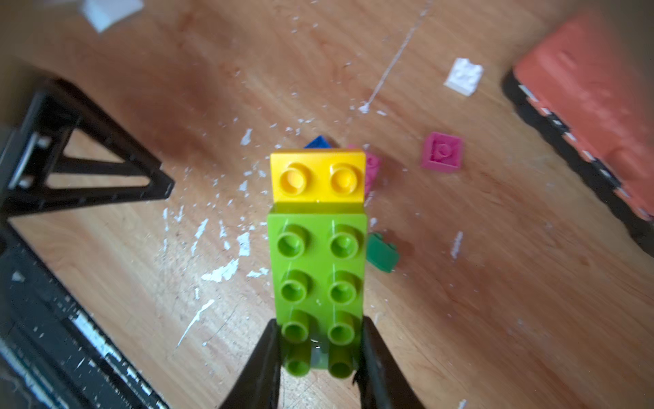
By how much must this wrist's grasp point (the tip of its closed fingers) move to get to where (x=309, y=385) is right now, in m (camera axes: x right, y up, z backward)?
(-0.011, -0.116, -0.124)

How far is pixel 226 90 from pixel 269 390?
284mm

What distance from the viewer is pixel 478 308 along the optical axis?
0.233 m

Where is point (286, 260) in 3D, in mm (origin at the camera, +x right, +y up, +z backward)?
(-12, -20, -78)

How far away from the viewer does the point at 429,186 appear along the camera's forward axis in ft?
0.837

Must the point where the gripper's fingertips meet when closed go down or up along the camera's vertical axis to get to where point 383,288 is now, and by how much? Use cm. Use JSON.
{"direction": "down", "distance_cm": 3.5}

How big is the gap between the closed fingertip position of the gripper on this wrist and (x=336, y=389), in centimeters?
17.2

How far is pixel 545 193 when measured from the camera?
256mm

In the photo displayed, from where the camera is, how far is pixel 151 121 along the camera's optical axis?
0.868ft

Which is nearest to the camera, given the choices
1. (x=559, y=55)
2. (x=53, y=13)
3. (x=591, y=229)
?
(x=559, y=55)

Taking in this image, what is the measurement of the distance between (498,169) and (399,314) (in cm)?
18.8

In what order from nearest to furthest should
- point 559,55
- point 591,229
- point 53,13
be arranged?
point 559,55
point 591,229
point 53,13

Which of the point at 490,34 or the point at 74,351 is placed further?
the point at 490,34

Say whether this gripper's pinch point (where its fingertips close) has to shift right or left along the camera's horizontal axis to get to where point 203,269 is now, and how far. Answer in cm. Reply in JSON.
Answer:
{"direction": "left", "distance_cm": 12.2}

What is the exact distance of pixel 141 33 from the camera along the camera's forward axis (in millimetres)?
285

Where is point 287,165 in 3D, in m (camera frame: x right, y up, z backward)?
(-0.011, 0.011, -0.078)

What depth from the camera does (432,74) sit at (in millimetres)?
280

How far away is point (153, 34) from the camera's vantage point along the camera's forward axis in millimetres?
285

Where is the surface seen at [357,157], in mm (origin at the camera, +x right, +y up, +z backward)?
(13, 13, -76)

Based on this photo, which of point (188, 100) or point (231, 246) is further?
point (188, 100)

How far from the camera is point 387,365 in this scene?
0.068 meters

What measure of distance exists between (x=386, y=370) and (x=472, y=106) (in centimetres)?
30.4

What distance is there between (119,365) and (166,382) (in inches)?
2.01

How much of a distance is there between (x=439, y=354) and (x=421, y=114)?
9.50 inches

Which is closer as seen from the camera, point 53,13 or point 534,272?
point 534,272

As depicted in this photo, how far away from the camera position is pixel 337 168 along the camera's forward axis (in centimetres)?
7.5

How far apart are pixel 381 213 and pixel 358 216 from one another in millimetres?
184
